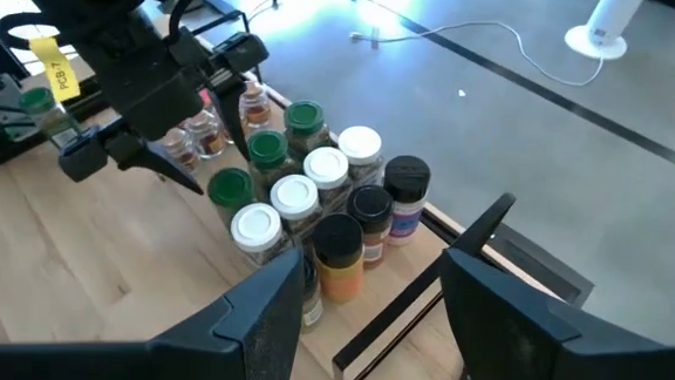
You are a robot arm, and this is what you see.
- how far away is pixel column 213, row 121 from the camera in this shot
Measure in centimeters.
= 51.2
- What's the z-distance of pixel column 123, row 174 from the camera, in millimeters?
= 578
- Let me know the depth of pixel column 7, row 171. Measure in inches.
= 23.0
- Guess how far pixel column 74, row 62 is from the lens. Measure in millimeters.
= 735
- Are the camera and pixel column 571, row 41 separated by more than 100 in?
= no
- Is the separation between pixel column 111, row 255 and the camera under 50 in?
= yes
